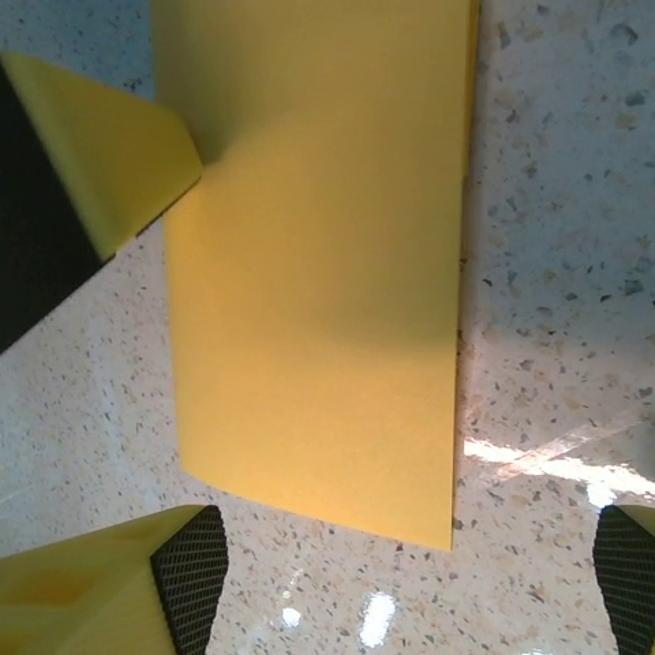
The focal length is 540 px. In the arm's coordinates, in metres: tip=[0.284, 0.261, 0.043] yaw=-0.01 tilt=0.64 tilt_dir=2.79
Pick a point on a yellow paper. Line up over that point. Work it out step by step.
Yellow paper: pixel (313, 244)
Spot straight below the gripper: (499, 451)
Offset right in the picture ~ -0.050 m
Offset up in the picture ~ 0.044 m
Picture right, in the arm's axes = (cos(yaw), sin(yaw)) = (cos(-0.01), sin(-0.01)) = (1.000, -0.010)
Picture up, in the arm's axes = (-sin(yaw), cos(yaw)) = (0.010, 1.000)
Move = offset right * picture right + offset up * picture up = -0.050 * (1.000, -0.010) + 0.044 * (0.010, 1.000) = (-0.050, 0.044) m
New position = tip + move = (0.284, 0.261) + (-0.050, 0.044) = (0.234, 0.305) m
Length of the move = sqrt((-0.050)**2 + 0.044**2) = 0.067 m
Lined up before the move (within 0.02 m)? 0.067 >= 0.02, so no
